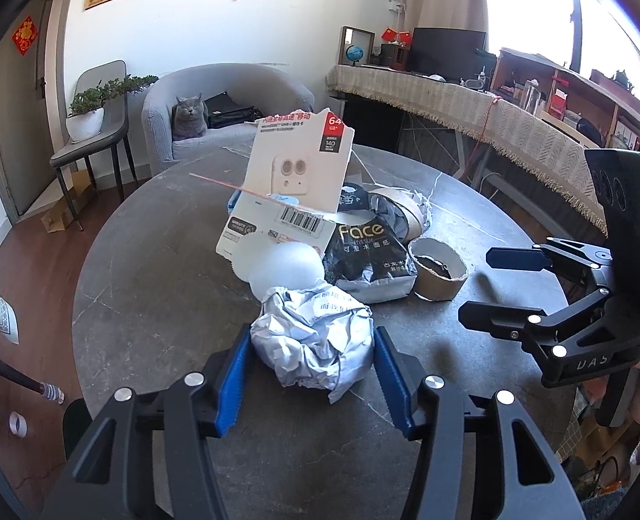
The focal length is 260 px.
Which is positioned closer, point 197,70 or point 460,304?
point 460,304

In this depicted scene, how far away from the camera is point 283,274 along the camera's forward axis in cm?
12.3

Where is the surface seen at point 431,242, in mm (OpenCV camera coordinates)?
(86, -14, 186)

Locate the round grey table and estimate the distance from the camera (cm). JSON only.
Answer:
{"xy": [156, 289], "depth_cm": 13.8}

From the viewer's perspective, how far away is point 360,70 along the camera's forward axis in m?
1.152

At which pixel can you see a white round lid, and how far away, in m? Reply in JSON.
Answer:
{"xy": [286, 269], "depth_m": 0.123}

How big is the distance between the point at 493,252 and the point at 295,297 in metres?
0.175

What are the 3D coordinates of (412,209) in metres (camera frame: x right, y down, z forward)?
(0.066, -0.036, 0.172)

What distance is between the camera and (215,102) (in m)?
1.060

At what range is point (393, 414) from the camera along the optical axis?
7.6 centimetres

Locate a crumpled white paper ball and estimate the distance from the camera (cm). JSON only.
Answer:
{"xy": [311, 344], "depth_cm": 9.6}

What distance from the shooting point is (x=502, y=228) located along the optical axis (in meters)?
0.266

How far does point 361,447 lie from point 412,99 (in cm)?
121.2

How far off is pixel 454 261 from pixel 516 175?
1.046m

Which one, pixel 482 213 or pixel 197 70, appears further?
pixel 197 70

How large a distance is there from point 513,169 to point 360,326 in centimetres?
116.7

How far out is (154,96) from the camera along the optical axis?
695 millimetres

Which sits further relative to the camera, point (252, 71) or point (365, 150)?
point (252, 71)

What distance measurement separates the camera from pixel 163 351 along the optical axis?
0.110 meters

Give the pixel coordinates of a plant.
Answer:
(89,118)

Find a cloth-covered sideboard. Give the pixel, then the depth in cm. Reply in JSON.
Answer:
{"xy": [504, 118], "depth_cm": 57.2}

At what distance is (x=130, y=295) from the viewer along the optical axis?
131 mm
